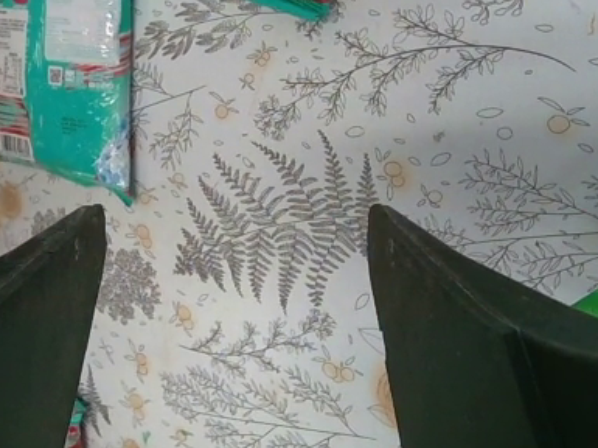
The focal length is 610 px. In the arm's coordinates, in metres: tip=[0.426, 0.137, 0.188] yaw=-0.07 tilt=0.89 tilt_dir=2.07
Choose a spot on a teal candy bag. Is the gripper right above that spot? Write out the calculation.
Teal candy bag: pixel (61, 83)
Going straight down, the gripper lands at: (440, 132)
Gap right in the picture: about -0.235 m
Gap up in the picture: about 0.017 m
Picture right, in the arm's axes = (cos(yaw), sin(yaw)) = (cos(-0.07), sin(-0.07)) = (0.998, -0.070)
Picture up, in the arm's axes = (-sin(yaw), cos(yaw)) = (0.070, 0.998)
Move = gap right * picture right + gap up * picture up = -0.235 * (0.998, -0.070) + 0.017 * (0.070, 0.998) = (-0.233, 0.033) m
New position = tip + move = (0.426, 0.137) + (-0.233, 0.033) = (0.193, 0.170) m
Distance to move = sqrt((-0.233)^2 + 0.033^2) = 0.235 m
Lined up (within 0.02 m)? 0.235 >= 0.02, so no
